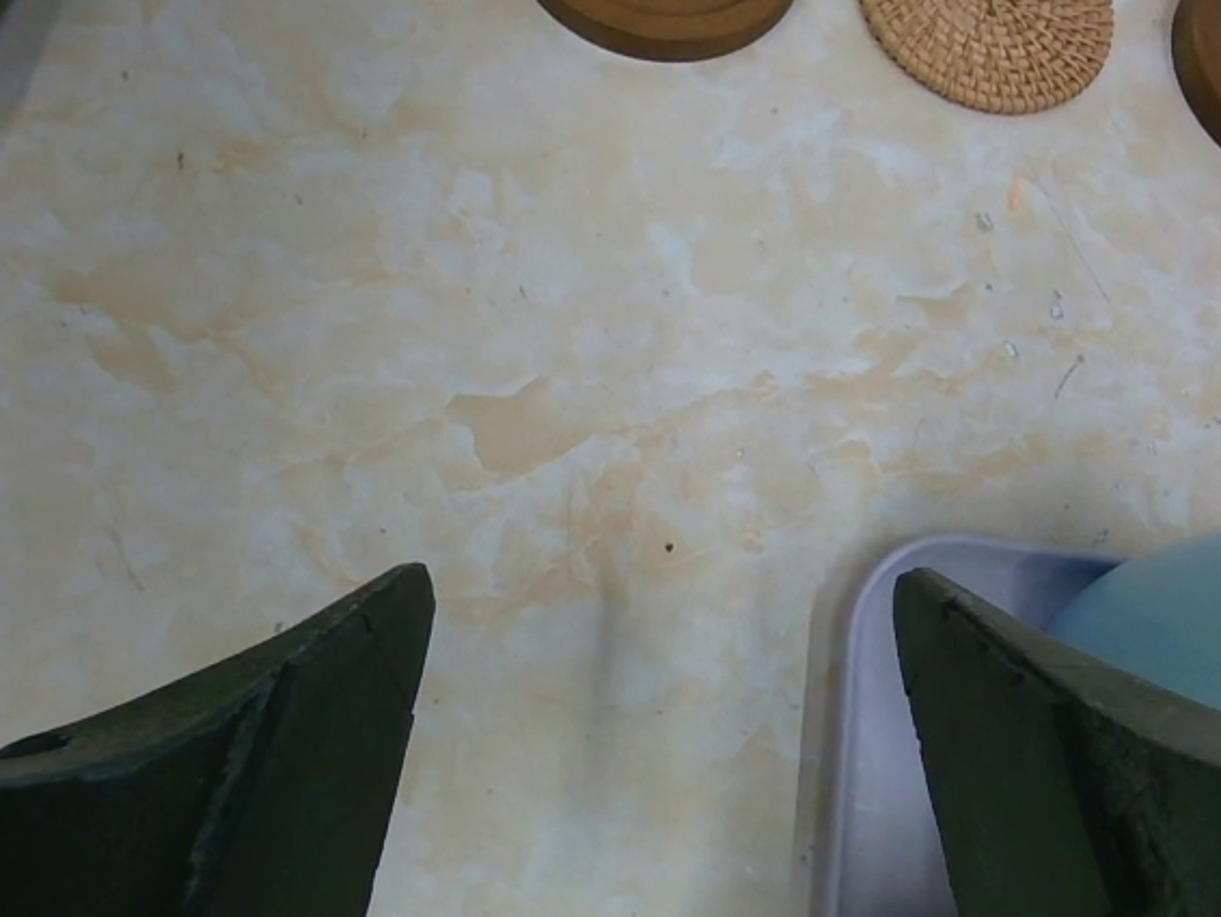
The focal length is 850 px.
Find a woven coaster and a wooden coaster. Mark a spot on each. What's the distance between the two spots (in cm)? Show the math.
Woven coaster: pixel (999, 37), depth ≈ 30.4 cm
Wooden coaster: pixel (654, 11), depth ≈ 28.4 cm
Offset in the image plane ≈ 12.6 cm
Depth offset = 30.4 - 28.4 = 2.0 cm
Distance = √(offset in the image plane² + depth offset²) = √(12.6² + 2.0²) = 12.8 cm
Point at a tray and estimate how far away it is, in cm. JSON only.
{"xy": [879, 885], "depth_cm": 23.7}
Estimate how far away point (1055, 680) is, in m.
0.093
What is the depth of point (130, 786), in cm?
6.7
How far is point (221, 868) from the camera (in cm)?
8.0
